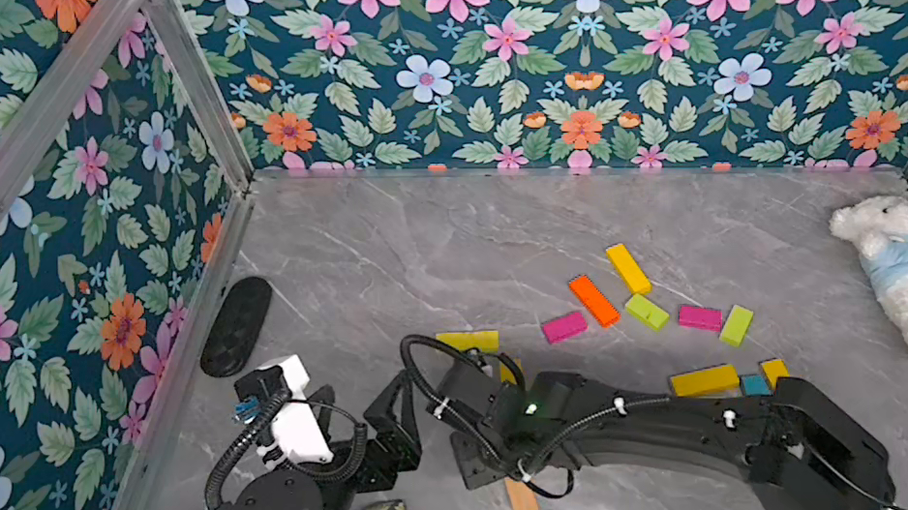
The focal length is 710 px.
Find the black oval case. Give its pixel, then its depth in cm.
(239, 320), 100.8 cm
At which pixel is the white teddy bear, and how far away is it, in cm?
(903, 255), 99.2 cm
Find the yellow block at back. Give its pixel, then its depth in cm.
(625, 264), 109.5 cm
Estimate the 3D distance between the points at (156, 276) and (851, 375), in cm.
100.4
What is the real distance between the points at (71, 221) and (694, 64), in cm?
88.0
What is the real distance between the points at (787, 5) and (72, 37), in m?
0.93
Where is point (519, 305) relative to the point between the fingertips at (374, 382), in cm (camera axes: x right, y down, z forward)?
12.5, -3.8, 38.1
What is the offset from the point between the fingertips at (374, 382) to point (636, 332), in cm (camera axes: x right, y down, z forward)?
29.6, -0.2, 34.8
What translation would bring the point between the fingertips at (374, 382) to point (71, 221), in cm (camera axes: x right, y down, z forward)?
-40.5, -15.9, 17.3
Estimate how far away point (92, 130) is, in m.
0.89
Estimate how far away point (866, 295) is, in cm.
104.2
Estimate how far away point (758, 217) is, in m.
1.17
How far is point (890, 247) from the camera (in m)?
0.99
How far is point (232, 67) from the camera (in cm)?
110.0
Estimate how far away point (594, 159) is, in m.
1.24
